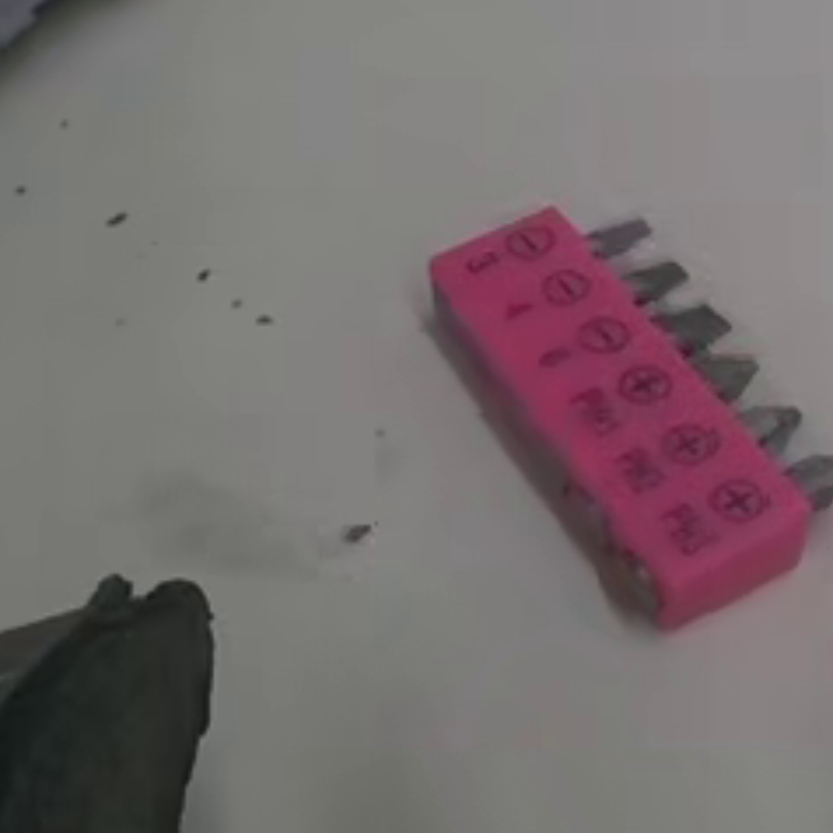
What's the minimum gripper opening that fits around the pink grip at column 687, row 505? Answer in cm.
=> Approximately 1.8 cm.
